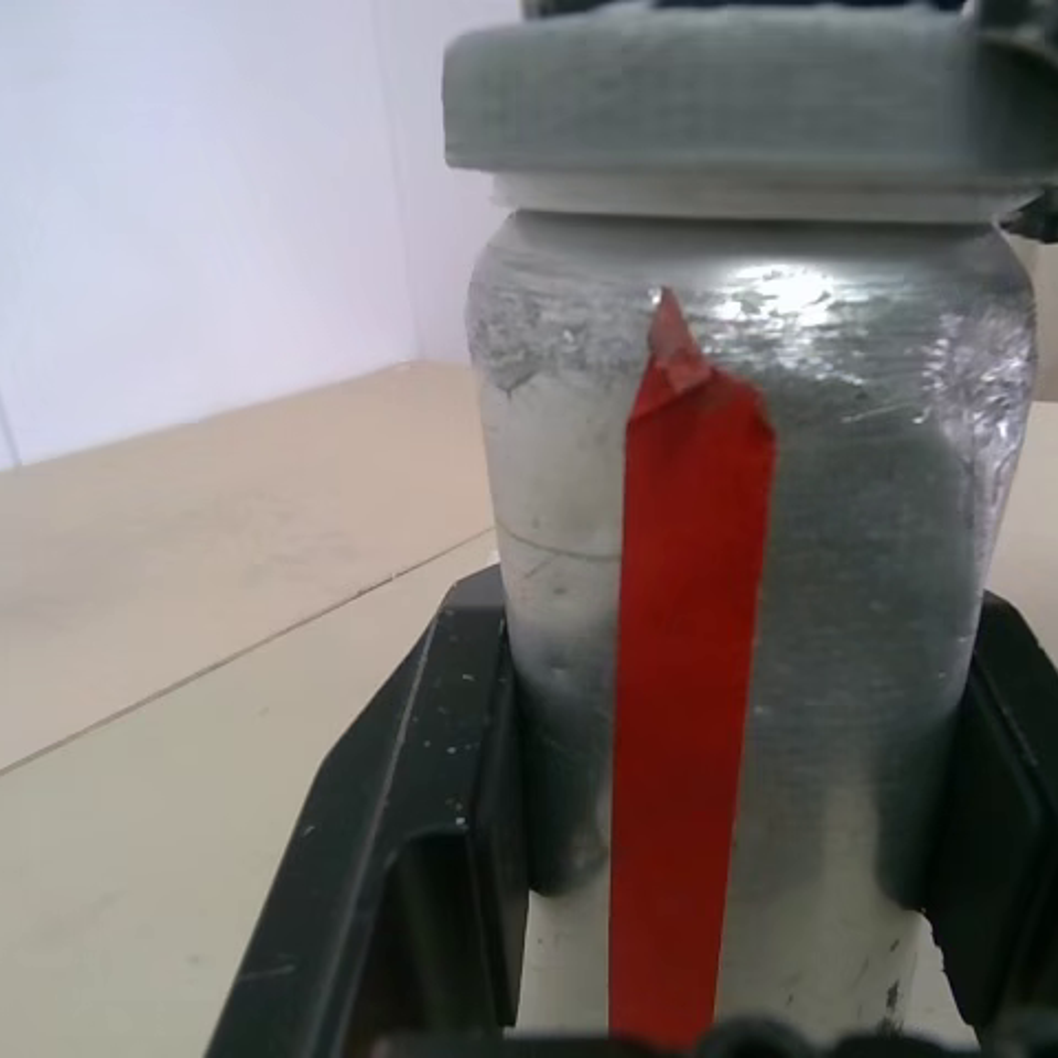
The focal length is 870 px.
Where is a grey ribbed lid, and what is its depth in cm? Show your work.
Location: (829, 93)
Edges: (444, 95), (1048, 95)
Size in pixels = 1048 - 444 = 604 px
Actual size ≈ 4.0 cm
Depth = focal length * actual size / size in pixels = 870 * 4.0 / 604 = 5.8 cm
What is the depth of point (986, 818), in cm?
6.6
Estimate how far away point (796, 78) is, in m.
0.053
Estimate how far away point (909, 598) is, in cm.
6.1
